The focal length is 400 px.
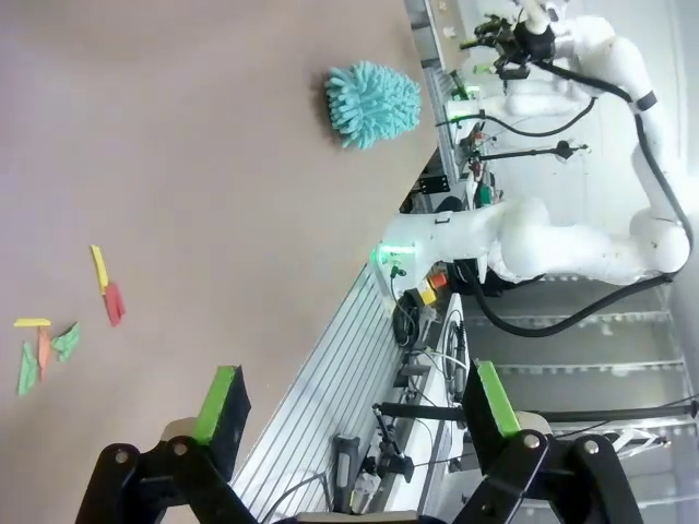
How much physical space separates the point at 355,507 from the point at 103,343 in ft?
2.313

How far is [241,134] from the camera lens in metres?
0.330

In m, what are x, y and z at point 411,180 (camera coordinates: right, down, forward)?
(0.118, -0.167, 0.739)

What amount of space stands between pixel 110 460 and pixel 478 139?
256.8cm

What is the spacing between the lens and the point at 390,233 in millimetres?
904

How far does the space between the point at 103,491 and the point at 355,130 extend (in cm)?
46.5

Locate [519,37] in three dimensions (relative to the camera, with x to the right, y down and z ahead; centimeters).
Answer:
(31.8, -43.1, 60.6)

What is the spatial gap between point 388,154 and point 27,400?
598 mm

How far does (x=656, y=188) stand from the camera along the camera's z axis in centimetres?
61.1

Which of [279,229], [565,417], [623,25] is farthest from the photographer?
[623,25]

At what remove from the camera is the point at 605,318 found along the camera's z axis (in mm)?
2795

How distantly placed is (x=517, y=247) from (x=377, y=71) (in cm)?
46.8

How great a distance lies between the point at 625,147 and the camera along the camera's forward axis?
2405mm

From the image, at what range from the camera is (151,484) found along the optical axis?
8.2 cm

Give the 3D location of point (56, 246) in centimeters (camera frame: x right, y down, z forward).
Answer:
(-16.8, -1.2, 18.4)

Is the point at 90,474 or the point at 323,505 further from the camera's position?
the point at 323,505

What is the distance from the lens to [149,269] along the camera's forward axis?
0.806 ft

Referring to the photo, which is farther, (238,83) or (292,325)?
(292,325)

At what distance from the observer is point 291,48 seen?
394 mm

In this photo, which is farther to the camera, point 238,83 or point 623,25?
point 623,25

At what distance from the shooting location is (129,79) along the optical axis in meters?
0.222

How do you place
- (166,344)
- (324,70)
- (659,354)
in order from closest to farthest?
(166,344) → (324,70) → (659,354)

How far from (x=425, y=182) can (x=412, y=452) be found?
1684 millimetres
